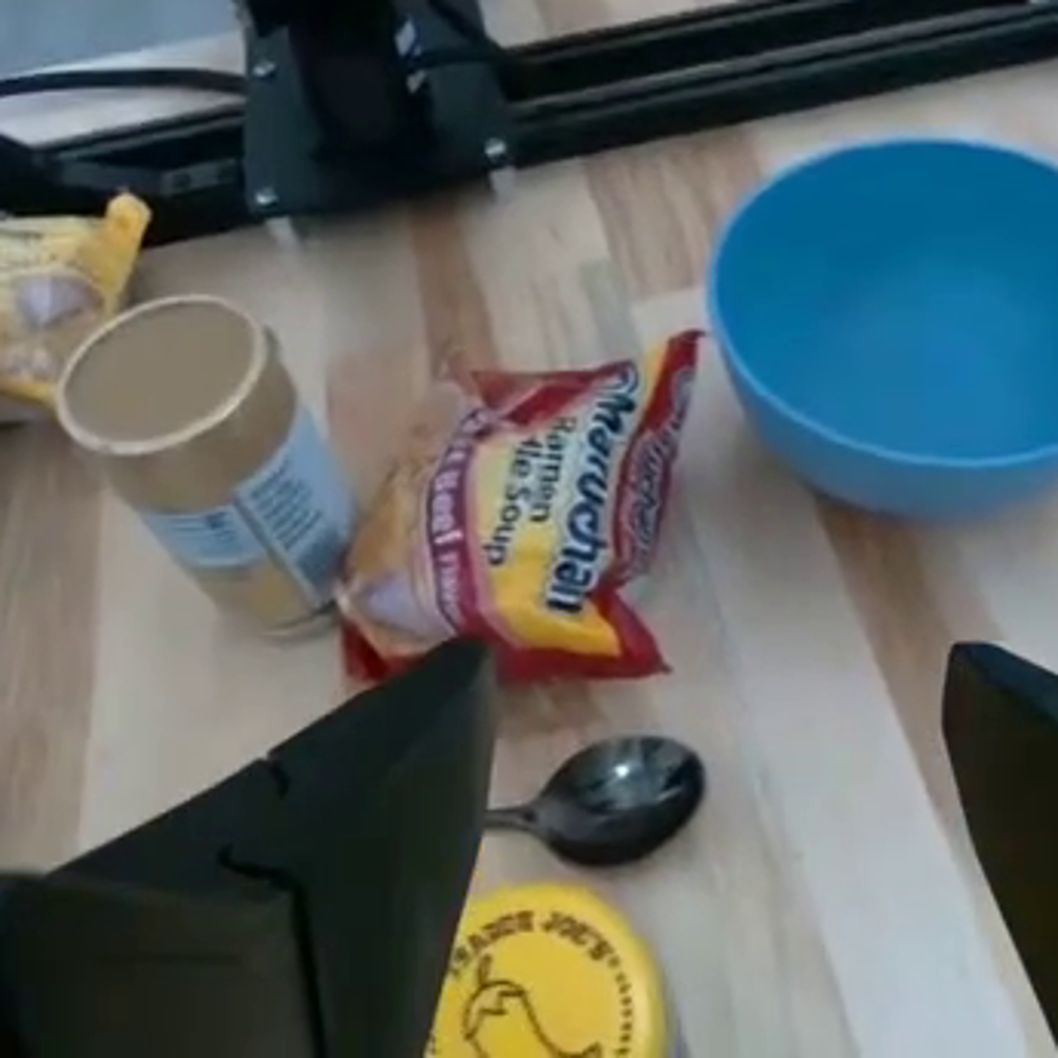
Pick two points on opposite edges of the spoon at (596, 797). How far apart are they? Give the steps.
Actual size ≈ 3.8 cm
Endpoints: (570, 758), (637, 860)
Size in the image = √((637 − 570)² + (860 − 758)²) = 122 px
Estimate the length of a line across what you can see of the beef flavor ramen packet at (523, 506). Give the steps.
Actual size ≈ 9.9 cm
Endpoints: (369, 506), (663, 506)
Size in the image = 663 − 369 = 294 px
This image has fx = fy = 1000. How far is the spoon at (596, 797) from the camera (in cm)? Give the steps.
Distance = focal length × actual size / size in the image = 1000 × 3.8 / 122 = 31.1 cm
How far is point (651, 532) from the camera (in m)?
0.334
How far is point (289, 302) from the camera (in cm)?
45.2
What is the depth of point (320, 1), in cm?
41.7
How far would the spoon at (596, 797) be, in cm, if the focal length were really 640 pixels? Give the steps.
Distance = focal length × actual size / size in the image = 640 × 3.8 / 122 = 19.9 cm
